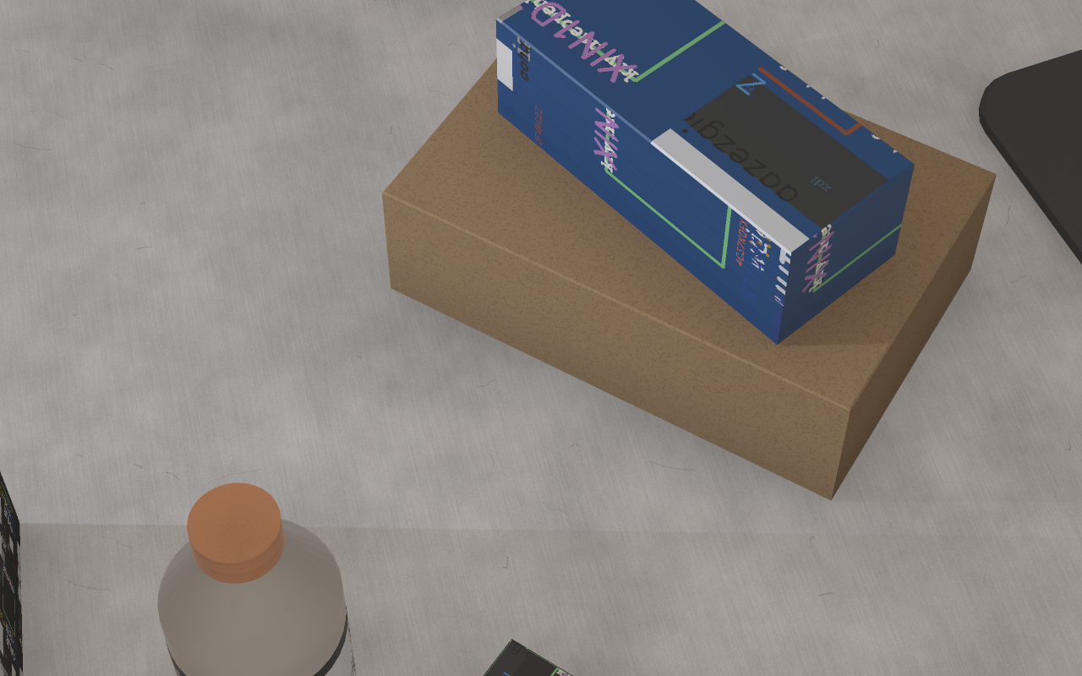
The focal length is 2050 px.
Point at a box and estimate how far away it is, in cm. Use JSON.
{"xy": [706, 149], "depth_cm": 79.2}
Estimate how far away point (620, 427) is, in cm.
86.2
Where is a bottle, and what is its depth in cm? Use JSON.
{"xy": [253, 593], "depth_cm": 66.3}
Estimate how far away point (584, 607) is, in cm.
81.1
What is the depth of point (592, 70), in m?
0.817
